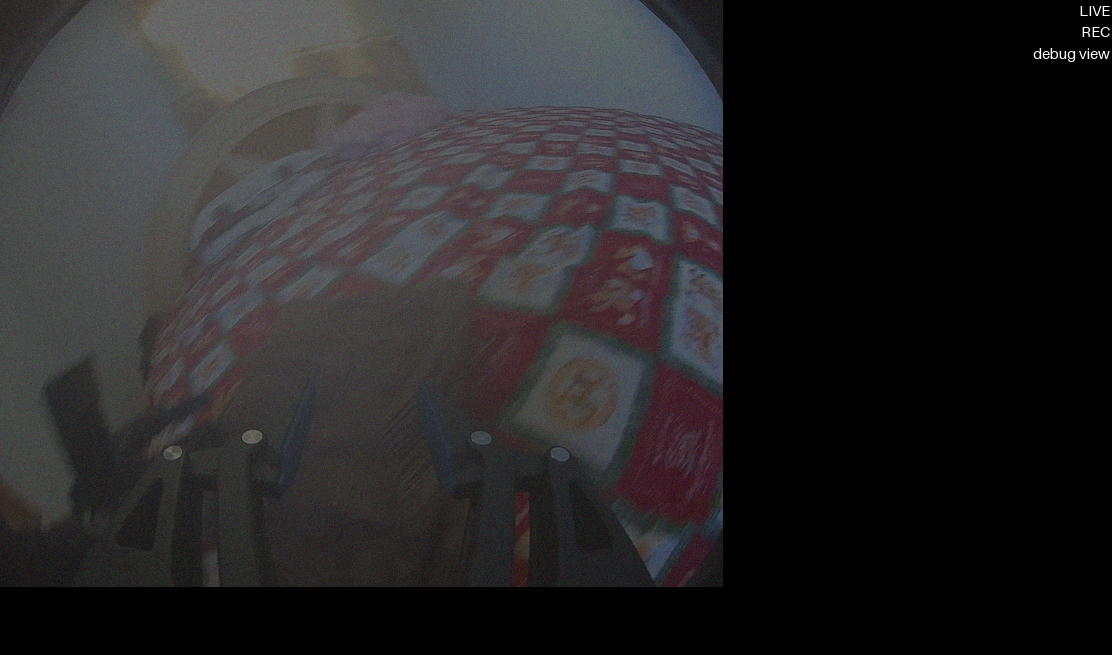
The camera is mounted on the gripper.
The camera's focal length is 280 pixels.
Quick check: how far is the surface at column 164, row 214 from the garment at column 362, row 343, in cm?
About 115.7 cm
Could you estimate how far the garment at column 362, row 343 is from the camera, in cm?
About 20.9 cm
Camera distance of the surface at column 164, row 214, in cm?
About 88.7 cm
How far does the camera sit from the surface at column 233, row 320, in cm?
About 41.1 cm
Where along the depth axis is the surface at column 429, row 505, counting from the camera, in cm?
About 11.5 cm
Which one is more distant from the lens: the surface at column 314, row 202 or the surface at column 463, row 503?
The surface at column 314, row 202
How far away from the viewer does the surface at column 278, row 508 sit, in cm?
About 13.8 cm
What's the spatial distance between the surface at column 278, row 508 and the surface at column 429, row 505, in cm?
About 9.5 cm
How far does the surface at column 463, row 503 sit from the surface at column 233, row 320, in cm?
About 40.5 cm
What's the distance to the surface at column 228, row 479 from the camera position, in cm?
About 5.4 cm
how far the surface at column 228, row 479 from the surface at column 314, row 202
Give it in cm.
About 79.8 cm
